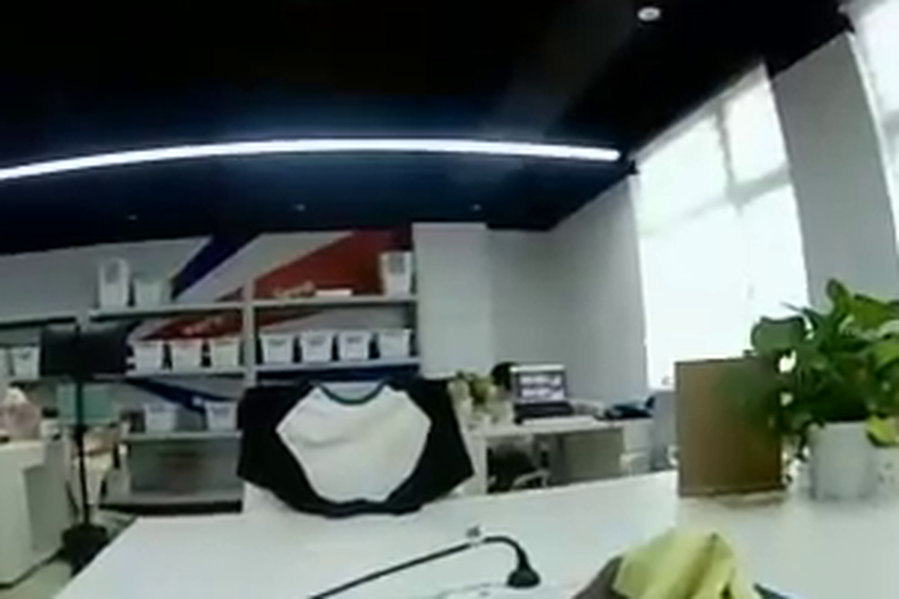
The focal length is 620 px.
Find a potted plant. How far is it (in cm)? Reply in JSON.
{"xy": [850, 372], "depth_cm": 82.2}
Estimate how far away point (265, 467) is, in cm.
121.6
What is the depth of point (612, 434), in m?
3.342
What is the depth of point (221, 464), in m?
4.956
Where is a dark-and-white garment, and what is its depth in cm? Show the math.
Location: (384, 446)
Endpoints: (241, 452), (463, 447)
Size in pixels = sqrt((463 - 241)**2 + (452 - 447)**2) = 222 px
Physical size ~ 46.4 cm
Distance from the camera = focal length * physical size / size in pixels = 620 * 46.4 / 222 = 129.6 cm
